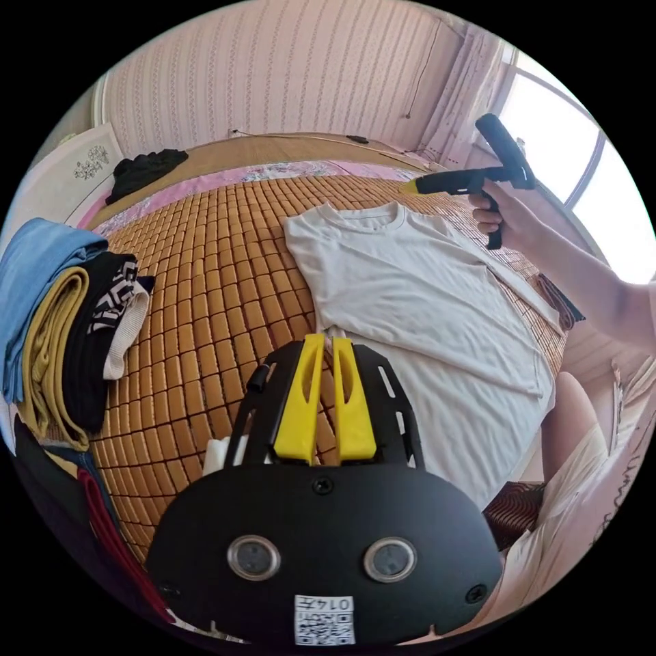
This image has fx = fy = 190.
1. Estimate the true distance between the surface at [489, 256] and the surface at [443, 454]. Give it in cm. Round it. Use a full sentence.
The 3D distance between the surface at [489, 256] and the surface at [443, 454] comes to 57 centimetres.
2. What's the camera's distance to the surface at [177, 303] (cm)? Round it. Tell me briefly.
The scene depth at the surface at [177, 303] is 23 centimetres.
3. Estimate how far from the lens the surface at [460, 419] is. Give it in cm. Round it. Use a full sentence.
From the lens, the surface at [460, 419] is about 21 centimetres away.
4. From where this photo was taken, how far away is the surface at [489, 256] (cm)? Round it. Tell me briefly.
The depth of the surface at [489, 256] is 43 centimetres.
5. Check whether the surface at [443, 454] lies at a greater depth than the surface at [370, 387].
yep
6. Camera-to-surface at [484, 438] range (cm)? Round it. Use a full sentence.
In camera coordinates, the surface at [484, 438] has a depth of 20 centimetres.
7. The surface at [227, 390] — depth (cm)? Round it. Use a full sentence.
The distance between the lens and the surface at [227, 390] is 19 centimetres.
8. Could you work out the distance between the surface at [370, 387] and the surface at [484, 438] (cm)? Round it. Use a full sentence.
A straight line from the surface at [370, 387] to the surface at [484, 438] would be 26 centimetres long.
